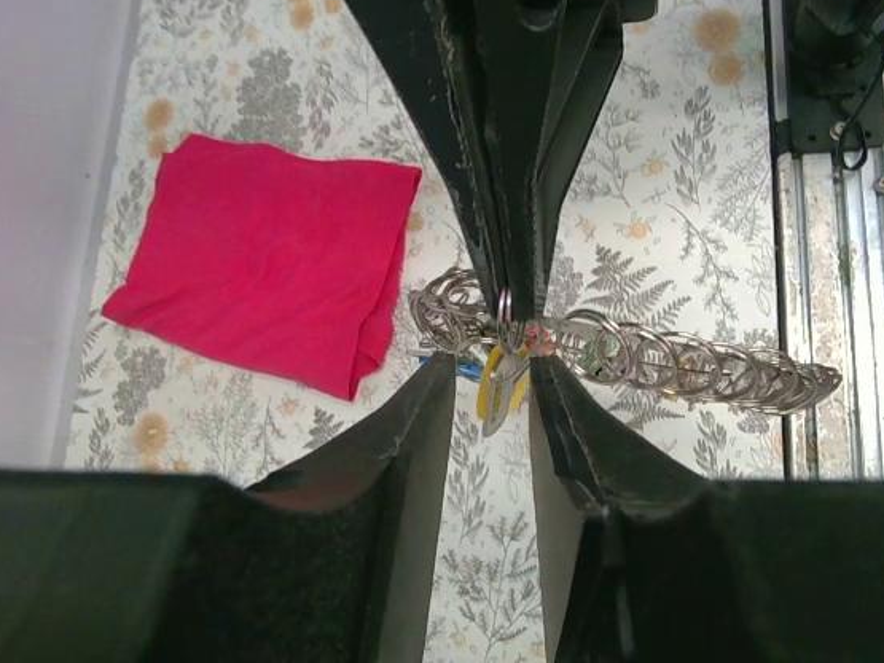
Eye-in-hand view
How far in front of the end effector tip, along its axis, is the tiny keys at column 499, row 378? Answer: Roughly 0.7 centimeters ahead of the tips.
